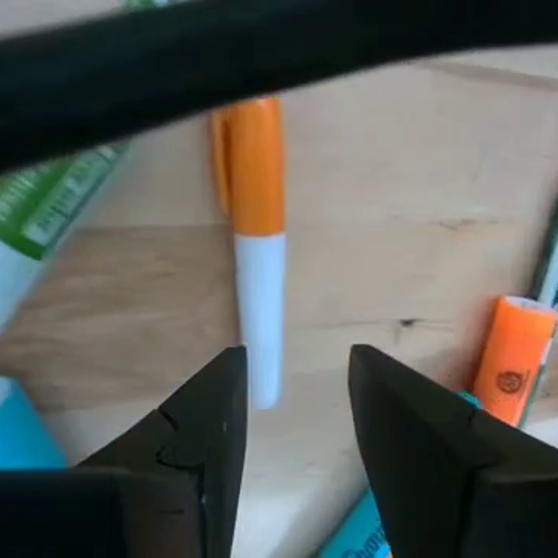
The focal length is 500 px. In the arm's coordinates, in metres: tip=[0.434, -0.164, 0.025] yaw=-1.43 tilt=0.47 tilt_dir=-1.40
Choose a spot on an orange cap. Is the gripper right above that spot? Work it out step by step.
Orange cap: pixel (254, 227)
Where the gripper would land: (260, 335)
Error right in the picture ≈ -0.001 m
Error up in the picture ≈ 0.027 m
Picture right, in the arm's axes = (cos(yaw), sin(yaw)) = (cos(-1.43), sin(-1.43)) = (0.140, -0.990)
Picture up, in the arm's axes = (-sin(yaw), cos(yaw)) = (0.990, 0.140)
Move = error right × picture right + error up × picture up = -0.001 × (0.140, -0.990) + 0.027 × (0.990, 0.140) = (0.027, 0.005) m
Target = tip + move = (0.434, -0.164) + (0.027, 0.005) = (0.461, -0.159) m
Distance to move = √(0.027² + 0.005²) = 0.027 m
Lined up (within 0.02 m)? 0.027 ≥ 0.02, so no
